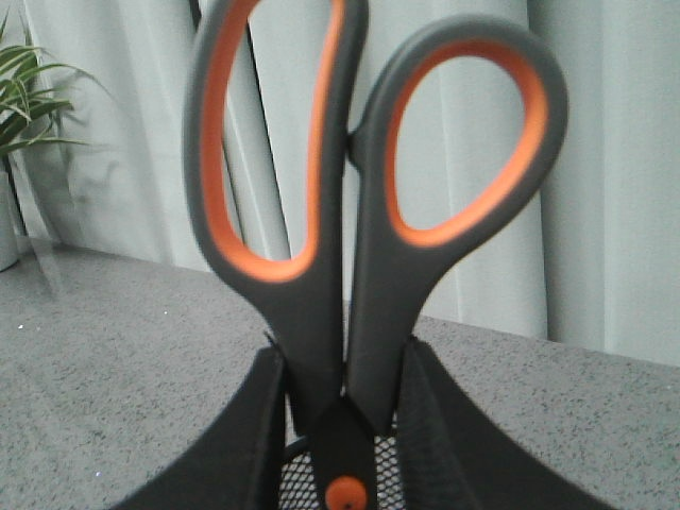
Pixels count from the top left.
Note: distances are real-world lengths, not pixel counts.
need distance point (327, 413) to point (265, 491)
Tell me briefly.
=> About 39 mm apart.
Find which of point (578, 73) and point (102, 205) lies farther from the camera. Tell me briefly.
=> Point (102, 205) is deeper.
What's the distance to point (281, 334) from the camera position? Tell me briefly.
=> Around 113 mm.
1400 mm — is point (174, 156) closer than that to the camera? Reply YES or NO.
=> YES
